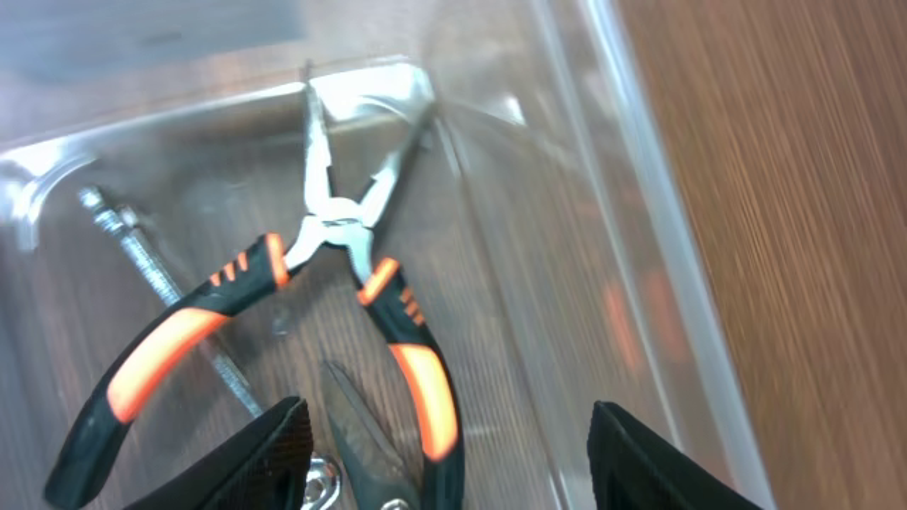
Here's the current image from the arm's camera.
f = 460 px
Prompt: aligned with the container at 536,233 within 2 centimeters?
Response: No

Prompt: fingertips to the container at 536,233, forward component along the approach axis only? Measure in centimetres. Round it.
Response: 10

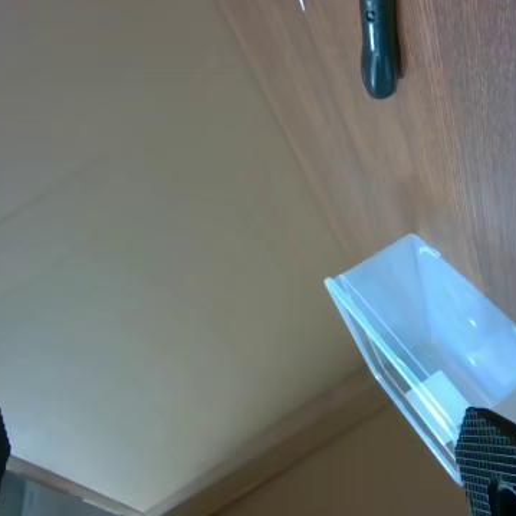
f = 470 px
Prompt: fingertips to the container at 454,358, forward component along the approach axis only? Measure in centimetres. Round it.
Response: 24

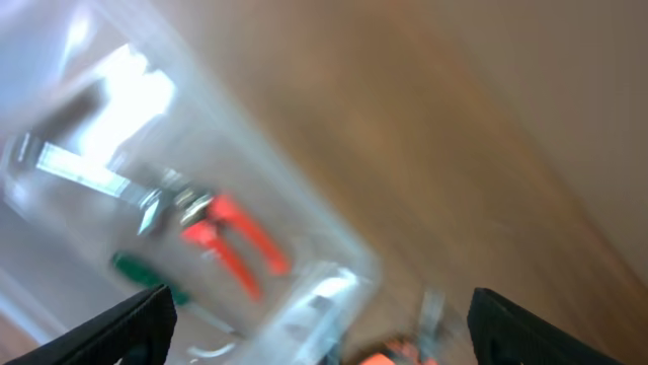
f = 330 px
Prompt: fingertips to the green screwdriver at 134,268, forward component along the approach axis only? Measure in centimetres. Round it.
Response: 17

